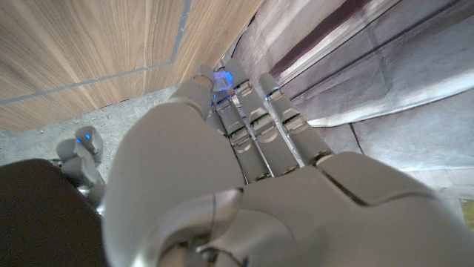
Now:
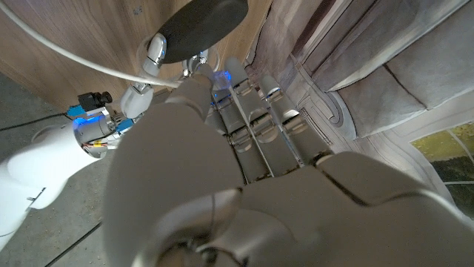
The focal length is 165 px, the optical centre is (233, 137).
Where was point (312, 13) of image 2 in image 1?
[295, 44]
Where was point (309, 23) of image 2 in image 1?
[290, 52]
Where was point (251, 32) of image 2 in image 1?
[229, 36]
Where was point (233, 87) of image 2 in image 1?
moved
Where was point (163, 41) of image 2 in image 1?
moved
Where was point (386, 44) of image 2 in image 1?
[357, 106]
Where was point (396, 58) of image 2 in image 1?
[362, 123]
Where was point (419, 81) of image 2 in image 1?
[375, 150]
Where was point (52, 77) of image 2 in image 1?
out of view
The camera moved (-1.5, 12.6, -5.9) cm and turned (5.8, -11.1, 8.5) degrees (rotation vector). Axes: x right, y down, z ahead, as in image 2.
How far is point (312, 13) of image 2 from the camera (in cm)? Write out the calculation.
Match in image 1: (295, 44)
Lens distortion: small, but non-square pixels can throw off triangulation
Estimated depth ~ 51.2 cm
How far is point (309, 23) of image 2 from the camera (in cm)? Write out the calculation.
Match in image 1: (290, 52)
Lens distortion: small, but non-square pixels can throw off triangulation
Estimated depth ~ 53.3 cm
